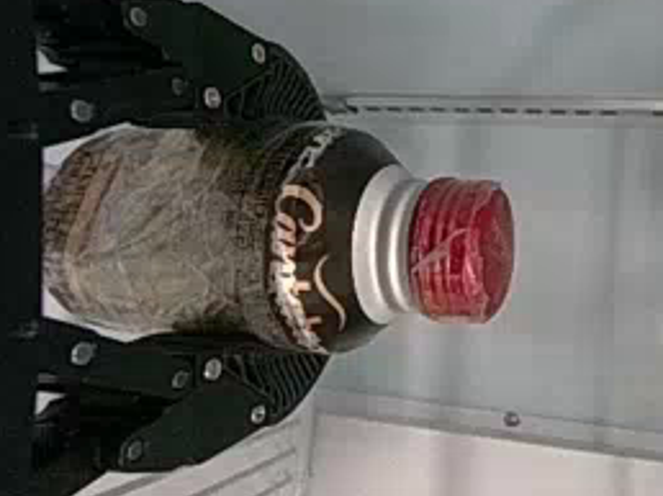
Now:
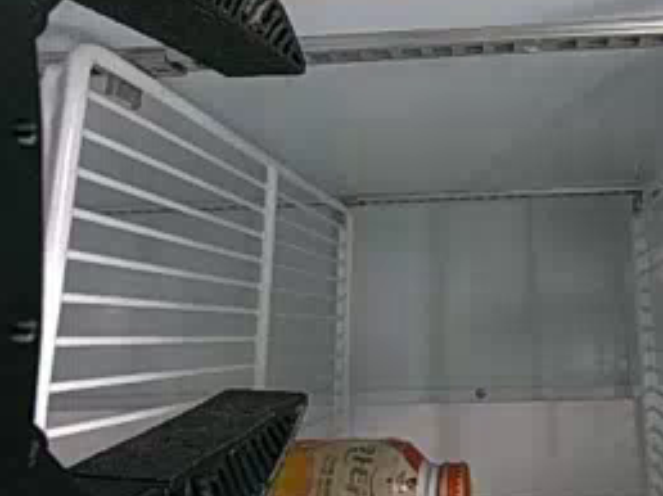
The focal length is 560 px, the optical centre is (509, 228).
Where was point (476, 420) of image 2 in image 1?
[497, 466]
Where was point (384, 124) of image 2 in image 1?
out of view
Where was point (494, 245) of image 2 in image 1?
[555, 190]
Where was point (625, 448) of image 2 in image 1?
out of view
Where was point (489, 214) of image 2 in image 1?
[551, 140]
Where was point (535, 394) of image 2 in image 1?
[597, 436]
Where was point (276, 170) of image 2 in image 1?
hidden
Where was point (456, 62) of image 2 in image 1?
out of view
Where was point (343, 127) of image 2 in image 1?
out of view
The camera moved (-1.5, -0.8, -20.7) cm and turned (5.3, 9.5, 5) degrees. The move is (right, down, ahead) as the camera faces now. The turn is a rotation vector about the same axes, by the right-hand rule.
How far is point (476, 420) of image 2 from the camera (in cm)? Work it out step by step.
Match in image 1: (497, 466)
Lens distortion: small
With the camera's turn undone = (497, 466) rotated by (-5.3, -9.5, -5) degrees = (425, 538)
Parallax in y = 538 - 420 = 118 px
Pixels from centre = 538 - 228 = 310 px
Depth = (focal length · move down - pixels from centre · move ahead) / parallax = (560 · (-0.8) - 310 · (-20.7)) / 118 = (-448 - (-6417)) / 118 = 5969 / 118 = 50.6 cm
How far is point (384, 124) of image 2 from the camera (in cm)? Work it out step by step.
Match in image 1: out of view, so can't triangulate
Depth ≈ 34.3 cm
